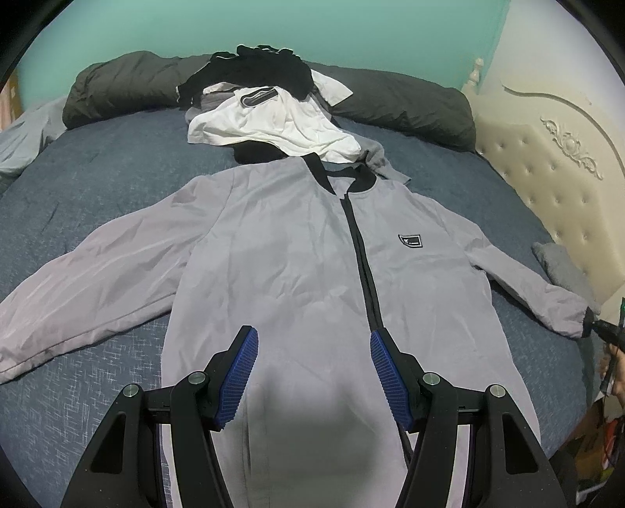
Question: How far away from the viewer does the zipped grey jacket at (281, 250) sit? Answer in millimeters. No need to be exact.
Answer: About 305 millimetres

Question: is point (352, 375) nearer to camera compared to point (419, 217)
Answer: Yes

Question: Checking: how far is point (229, 342) from my camera right now? Answer in millimeters. No need to be exact.
Answer: About 221 millimetres

Question: which one is more distant point (475, 369) or point (276, 188)
Answer: Point (276, 188)

Question: So how far is the zipped grey jacket at (281, 250) from point (352, 375)? Answer in millimeters. No need to be exact.
Answer: About 173 millimetres

